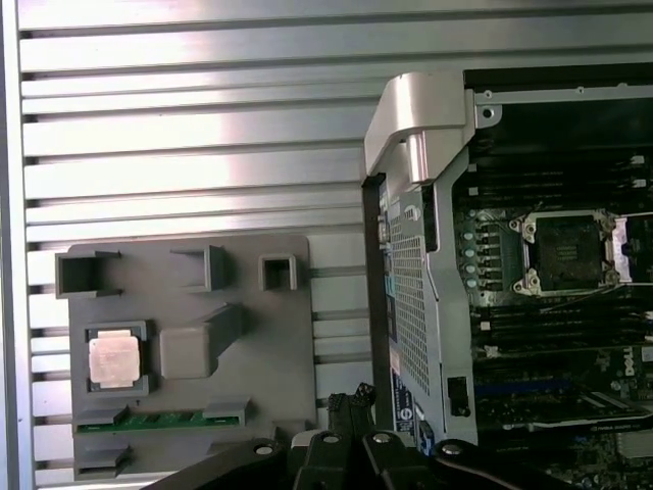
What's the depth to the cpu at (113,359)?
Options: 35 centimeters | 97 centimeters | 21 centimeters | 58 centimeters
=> 35 centimeters
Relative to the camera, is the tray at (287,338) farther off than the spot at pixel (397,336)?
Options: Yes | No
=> Yes
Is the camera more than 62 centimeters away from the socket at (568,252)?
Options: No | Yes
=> No
